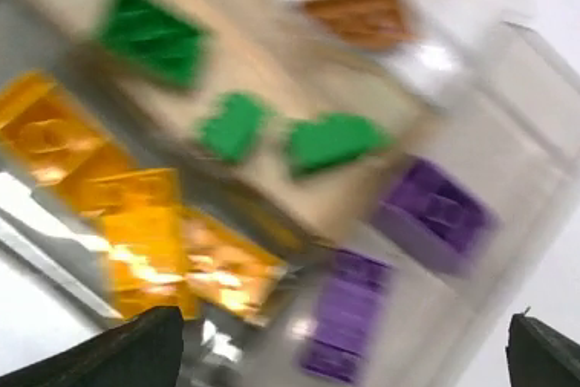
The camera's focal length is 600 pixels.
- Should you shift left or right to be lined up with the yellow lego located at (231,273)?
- Left.
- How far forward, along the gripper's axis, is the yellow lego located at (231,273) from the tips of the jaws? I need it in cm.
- 8.8 centimeters.
